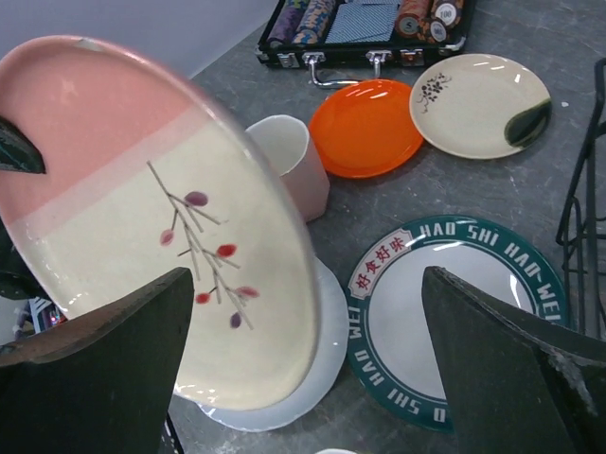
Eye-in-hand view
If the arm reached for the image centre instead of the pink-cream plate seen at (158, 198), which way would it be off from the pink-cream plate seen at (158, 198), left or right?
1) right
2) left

1) right

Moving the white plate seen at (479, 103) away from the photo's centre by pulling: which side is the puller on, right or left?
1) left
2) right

2) right

